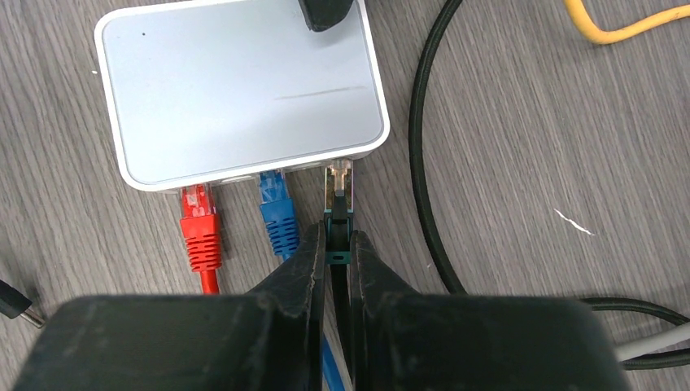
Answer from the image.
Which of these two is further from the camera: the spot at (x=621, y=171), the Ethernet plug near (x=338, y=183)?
the spot at (x=621, y=171)

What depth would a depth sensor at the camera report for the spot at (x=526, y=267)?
~0.173m

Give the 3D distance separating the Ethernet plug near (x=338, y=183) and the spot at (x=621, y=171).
~0.153m

